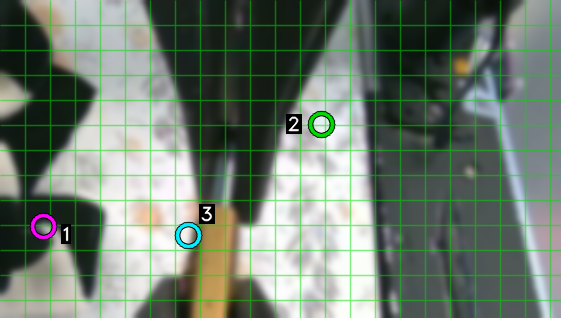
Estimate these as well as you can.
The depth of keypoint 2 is 42.6 centimetres.
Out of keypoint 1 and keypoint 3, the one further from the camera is keypoint 3.
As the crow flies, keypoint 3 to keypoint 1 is 9.0 centimetres.
